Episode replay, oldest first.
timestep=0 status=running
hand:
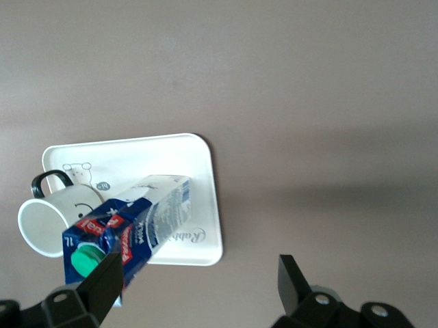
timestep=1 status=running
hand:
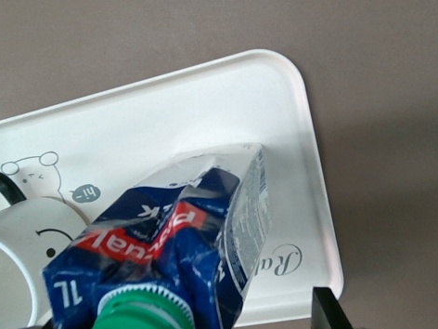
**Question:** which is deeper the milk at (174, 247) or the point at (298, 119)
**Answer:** The point at (298, 119) is the more distant one.

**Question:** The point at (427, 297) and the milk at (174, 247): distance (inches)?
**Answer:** Straight line: 10.6 inches.

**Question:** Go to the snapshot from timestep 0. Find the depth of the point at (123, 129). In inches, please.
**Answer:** Depth: 16.5 inches.

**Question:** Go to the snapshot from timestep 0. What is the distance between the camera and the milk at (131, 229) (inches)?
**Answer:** Roughly 10.7 inches from the viewpoint.

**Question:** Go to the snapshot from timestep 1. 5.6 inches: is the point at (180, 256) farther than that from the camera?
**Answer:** No

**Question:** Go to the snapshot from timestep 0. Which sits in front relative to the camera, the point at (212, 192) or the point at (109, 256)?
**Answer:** Going with the point at (109, 256).

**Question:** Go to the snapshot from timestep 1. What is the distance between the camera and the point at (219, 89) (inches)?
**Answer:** I'd say 11.0 inches.

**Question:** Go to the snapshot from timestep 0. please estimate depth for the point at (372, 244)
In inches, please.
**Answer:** 14.7 inches from the camera.

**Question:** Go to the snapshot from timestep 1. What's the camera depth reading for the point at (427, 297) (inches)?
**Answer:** Around 11.3 inches.

